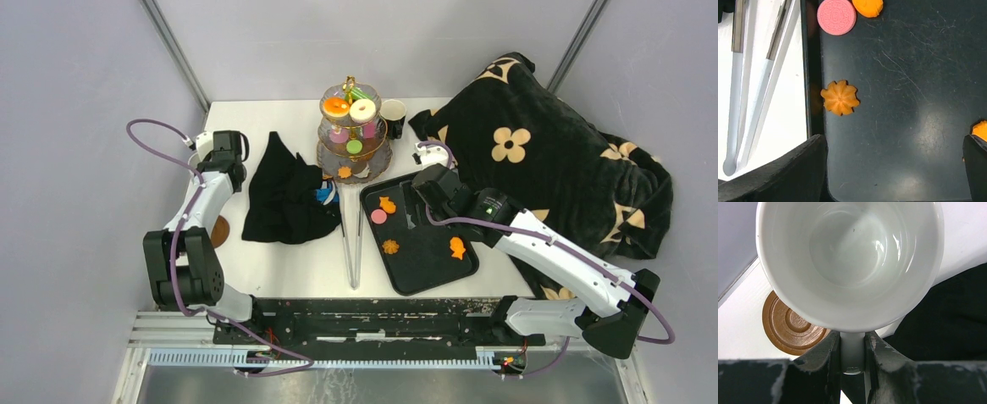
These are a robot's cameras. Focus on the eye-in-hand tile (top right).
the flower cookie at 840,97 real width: 1.5 inches
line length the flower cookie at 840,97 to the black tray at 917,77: 3.7 inches
